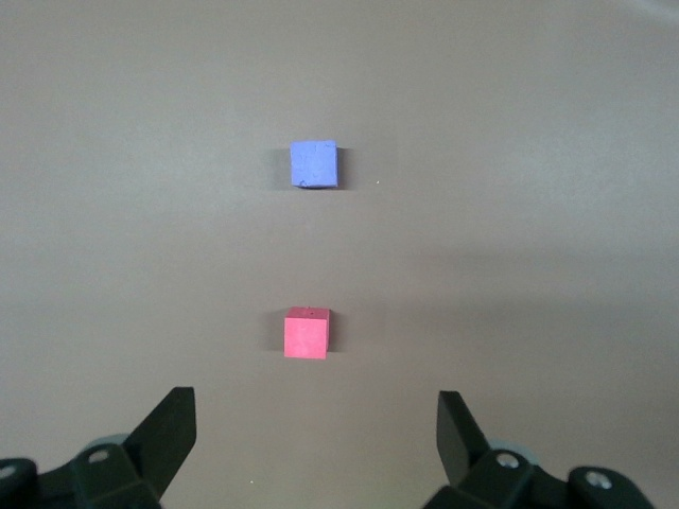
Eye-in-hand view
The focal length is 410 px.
Is the Euclidean distance from the gripper fingertips to the purple-blue cube located at [314, 158] greater than 20 centimetres?
a: Yes
b: No
Answer: a
Vertical direction only, in the image: which way is the purple-blue cube located at [314, 158] from the pinkish-red cube located at [308, 323], up or down?
a: down
b: up
Answer: b
right or left: gripper position relative to the pinkish-red cube located at [308, 323] in the photo?
a: right
b: left
Answer: a
Assess: does a 19 centimetres forward motion of the gripper leave the fingertips short of the pinkish-red cube located at [308, 323]?
a: No
b: Yes
Answer: b
